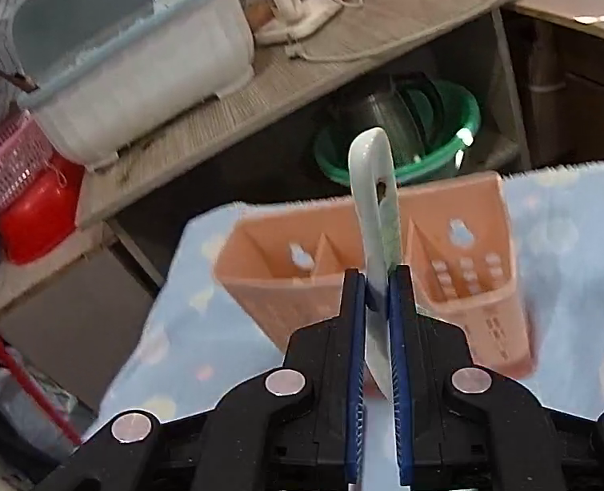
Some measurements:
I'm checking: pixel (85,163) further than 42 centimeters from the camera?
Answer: yes
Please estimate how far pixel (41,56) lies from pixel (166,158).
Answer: 35.8 centimeters
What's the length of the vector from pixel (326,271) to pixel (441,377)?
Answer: 27.9 centimeters
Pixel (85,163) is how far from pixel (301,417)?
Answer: 81.6 centimeters
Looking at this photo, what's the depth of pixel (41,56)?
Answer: 77.8 centimeters
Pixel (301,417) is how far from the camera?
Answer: 7.6 centimeters
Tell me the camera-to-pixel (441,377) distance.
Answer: 7.9 centimeters
